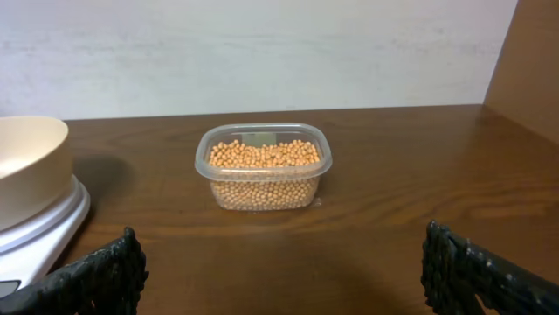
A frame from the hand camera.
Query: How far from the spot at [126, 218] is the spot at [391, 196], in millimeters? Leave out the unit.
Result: 338
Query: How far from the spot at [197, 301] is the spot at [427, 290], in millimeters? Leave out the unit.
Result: 222
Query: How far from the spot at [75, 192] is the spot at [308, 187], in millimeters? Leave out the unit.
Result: 271
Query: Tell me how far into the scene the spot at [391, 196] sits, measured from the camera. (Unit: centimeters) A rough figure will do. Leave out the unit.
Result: 38
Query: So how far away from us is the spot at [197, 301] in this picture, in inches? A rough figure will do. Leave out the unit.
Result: 10
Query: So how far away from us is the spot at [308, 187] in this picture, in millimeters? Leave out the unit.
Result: 335
